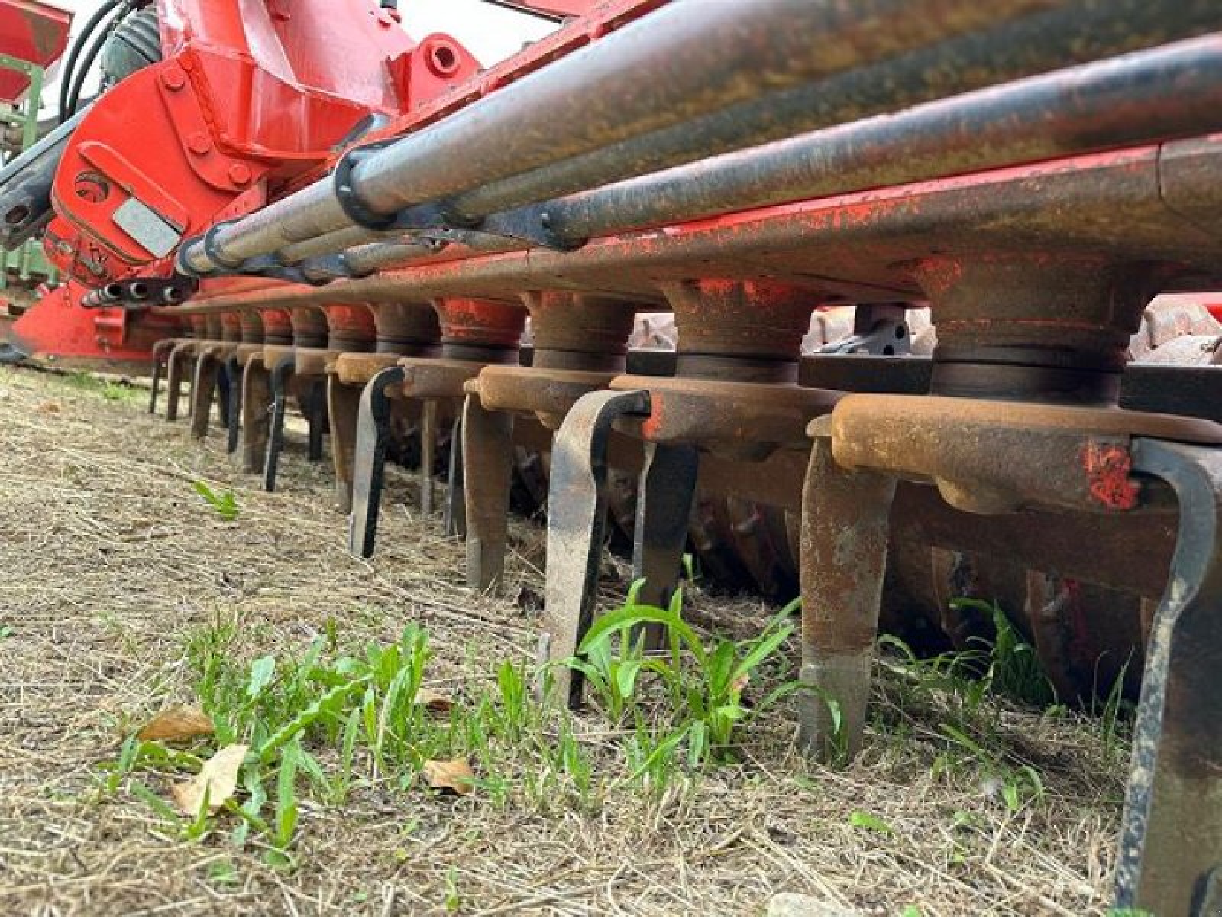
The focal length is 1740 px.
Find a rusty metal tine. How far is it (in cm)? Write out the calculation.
Location: (839, 596)
Opposite edges: (830, 437), (833, 758)
Span in pixels = √((833 − 830)² + (758 − 437)²) = 321 px
Real span ≈ 28.9 cm
Distance from the camera = focal length × real span / span in pixels = 1740 × 28.9 / 321 = 156.7 cm
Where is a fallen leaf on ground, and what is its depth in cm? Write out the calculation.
Location: (211, 781)
Opposite edges: (182, 810), (248, 748)
Span in pixels = √((248 − 182)² + (810 − 748)²) = 91 px
Real span ≈ 7.3 cm
Distance from the camera = focal length × real span / span in pixels = 1740 × 7.3 / 91 = 139.6 cm
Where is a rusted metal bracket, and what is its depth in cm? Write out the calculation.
Location: (579, 526)
Opposite edges: (561, 697), (598, 392)
Span in pixels = √((598 − 561)² + (697 − 392)²) = 307 px
Real span ≈ 30.6 cm
Distance from the camera = focal length × real span / span in pixels = 1740 × 30.6 / 307 = 173.4 cm
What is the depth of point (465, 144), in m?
1.389
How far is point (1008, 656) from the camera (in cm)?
188.2
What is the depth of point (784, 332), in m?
1.749
